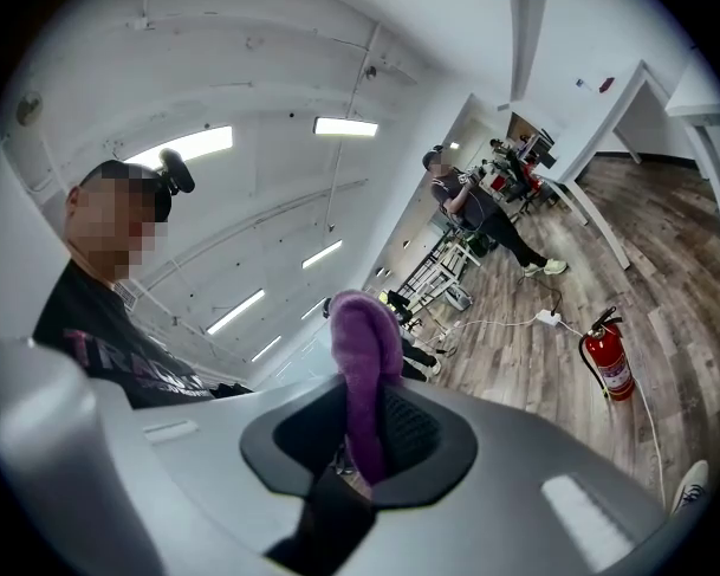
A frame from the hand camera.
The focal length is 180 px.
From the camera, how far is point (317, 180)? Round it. 3.0 m
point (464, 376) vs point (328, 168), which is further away Point (328, 168)
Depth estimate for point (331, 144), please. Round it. 2.6 m
